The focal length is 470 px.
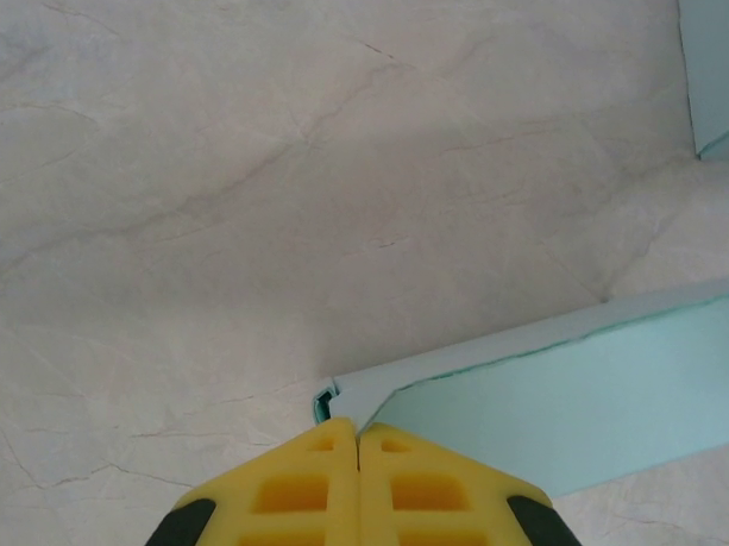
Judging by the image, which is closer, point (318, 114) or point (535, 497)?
point (535, 497)

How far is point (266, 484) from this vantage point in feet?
0.227

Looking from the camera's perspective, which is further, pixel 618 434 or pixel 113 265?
pixel 113 265

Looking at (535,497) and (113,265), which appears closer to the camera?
(535,497)

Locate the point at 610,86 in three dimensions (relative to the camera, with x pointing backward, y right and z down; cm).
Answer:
(-26.1, 13.8, -10.5)

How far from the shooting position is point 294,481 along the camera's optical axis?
71 mm

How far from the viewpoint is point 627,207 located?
24.9 cm

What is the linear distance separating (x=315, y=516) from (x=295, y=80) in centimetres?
24.7

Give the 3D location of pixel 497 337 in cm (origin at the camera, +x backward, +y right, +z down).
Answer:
(-23.1, 6.5, 3.2)

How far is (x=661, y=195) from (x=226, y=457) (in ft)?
0.859

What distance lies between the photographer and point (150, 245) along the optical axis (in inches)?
9.54

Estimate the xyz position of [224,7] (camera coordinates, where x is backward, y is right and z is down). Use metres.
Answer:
(-0.268, -0.082, -0.155)

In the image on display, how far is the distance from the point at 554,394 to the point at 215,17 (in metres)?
0.270

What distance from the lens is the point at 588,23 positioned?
10.57 inches

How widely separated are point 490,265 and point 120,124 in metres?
0.216

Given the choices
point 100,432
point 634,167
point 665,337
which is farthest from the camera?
point 634,167

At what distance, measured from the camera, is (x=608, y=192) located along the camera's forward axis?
25.0 centimetres

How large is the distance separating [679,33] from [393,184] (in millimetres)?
189

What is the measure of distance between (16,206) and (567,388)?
278mm

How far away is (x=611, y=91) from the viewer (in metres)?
0.261

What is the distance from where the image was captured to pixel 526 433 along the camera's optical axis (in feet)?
0.378

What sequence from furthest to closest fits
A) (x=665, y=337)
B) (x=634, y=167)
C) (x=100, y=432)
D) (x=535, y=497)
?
(x=634, y=167) > (x=100, y=432) > (x=665, y=337) > (x=535, y=497)

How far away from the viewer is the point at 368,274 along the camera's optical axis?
24.1 centimetres
